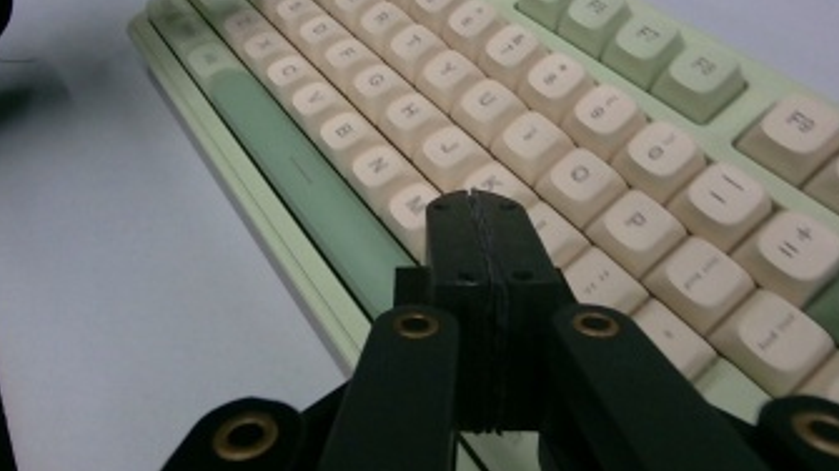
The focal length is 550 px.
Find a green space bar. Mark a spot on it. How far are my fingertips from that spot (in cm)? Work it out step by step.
Where the fingertips would meet: at (465, 231), depth ≈ 11.2 cm
Green space bar: at (361, 251), depth ≈ 14.8 cm
Forward = object depth - fingertip depth = 14.8 - 11.2 = 3.6 cm
Right of the fingertips ≈ -2.5 cm
Down from the fingertips ≈ 0.8 cm
Total distance = sqrt(forward^2 + right^2 + down^2) = sqrt(3.6^2 + (-2.5)^2 + 0.8^2) = 4.5 cm
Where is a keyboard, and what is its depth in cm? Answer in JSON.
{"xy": [424, 63], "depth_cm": 18.1}
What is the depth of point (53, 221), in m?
0.211
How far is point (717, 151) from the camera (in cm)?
14.4
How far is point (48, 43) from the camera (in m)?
0.279
